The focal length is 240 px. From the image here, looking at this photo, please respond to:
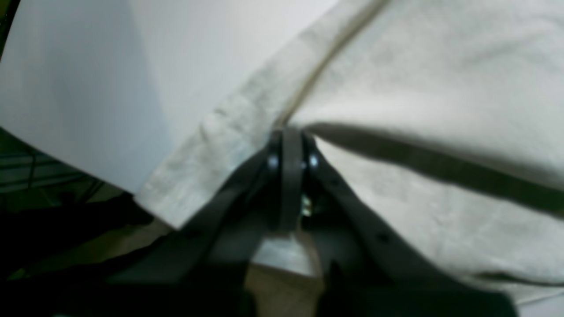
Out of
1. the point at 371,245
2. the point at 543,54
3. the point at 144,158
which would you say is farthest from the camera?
the point at 144,158

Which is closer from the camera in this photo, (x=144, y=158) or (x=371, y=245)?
(x=371, y=245)

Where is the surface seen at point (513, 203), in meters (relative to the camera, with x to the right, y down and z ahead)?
(0.094, 0.018, 0.098)

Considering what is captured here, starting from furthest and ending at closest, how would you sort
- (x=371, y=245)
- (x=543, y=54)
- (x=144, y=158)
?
(x=144, y=158) → (x=543, y=54) → (x=371, y=245)

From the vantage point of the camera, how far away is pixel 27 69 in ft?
0.435

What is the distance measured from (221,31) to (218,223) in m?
0.090

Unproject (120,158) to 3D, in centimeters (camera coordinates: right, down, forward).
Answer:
(-8.9, -0.1, 12.7)

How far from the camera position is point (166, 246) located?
6.0cm

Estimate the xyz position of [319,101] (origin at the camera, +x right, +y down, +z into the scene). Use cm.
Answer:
(1.5, -2.7, 11.0)

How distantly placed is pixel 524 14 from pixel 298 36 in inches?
3.44

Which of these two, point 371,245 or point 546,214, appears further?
point 546,214

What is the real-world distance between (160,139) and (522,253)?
0.172 meters

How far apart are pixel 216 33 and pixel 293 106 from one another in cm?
4.9

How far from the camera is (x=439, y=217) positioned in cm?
10.4

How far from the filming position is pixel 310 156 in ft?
0.314

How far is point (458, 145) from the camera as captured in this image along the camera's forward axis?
3.86 inches

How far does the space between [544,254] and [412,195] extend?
0.056m

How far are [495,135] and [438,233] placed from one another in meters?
0.046

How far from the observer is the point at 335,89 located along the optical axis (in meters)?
0.108

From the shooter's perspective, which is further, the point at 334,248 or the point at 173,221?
the point at 173,221

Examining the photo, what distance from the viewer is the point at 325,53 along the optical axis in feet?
0.344

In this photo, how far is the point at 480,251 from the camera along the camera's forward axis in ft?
0.331

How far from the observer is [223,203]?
0.076m
